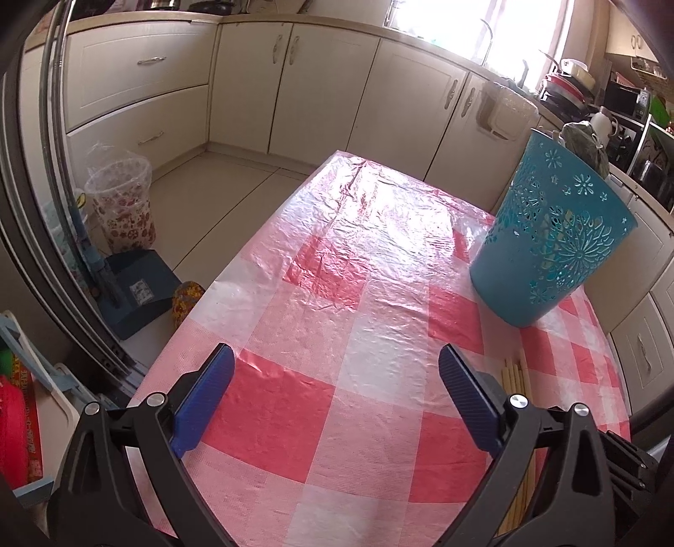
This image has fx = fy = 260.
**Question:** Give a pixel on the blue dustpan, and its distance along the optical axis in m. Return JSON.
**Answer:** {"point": [135, 290], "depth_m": 0.553}

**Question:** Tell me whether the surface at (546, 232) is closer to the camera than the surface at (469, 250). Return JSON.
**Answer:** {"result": true}

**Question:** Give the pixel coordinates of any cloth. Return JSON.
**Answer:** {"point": [337, 274]}

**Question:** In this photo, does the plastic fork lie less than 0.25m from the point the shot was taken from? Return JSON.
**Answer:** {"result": null}

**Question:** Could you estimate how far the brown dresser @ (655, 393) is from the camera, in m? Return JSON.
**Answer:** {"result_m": null}

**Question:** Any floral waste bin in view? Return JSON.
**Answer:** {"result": true}

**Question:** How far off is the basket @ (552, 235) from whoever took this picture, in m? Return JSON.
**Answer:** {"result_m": 0.142}

